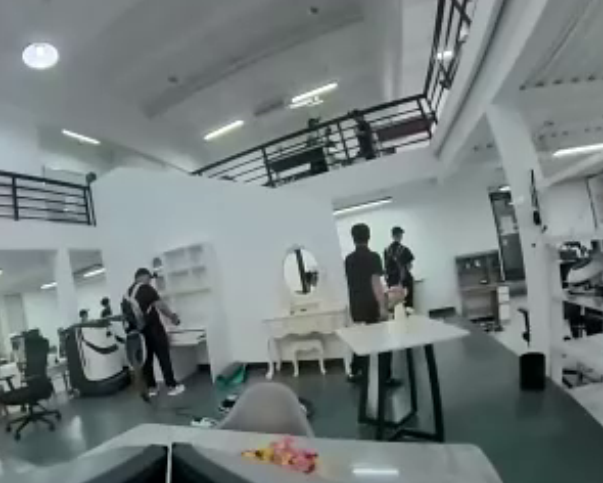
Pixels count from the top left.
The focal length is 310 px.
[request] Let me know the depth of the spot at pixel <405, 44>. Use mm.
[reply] 5977
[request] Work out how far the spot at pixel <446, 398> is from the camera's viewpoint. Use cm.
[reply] 262.3
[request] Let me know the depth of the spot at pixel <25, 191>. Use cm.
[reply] 393.0
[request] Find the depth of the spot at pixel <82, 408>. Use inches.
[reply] 110.8
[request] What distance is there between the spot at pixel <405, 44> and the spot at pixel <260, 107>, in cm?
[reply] 429.9
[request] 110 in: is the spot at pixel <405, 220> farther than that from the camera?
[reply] Yes
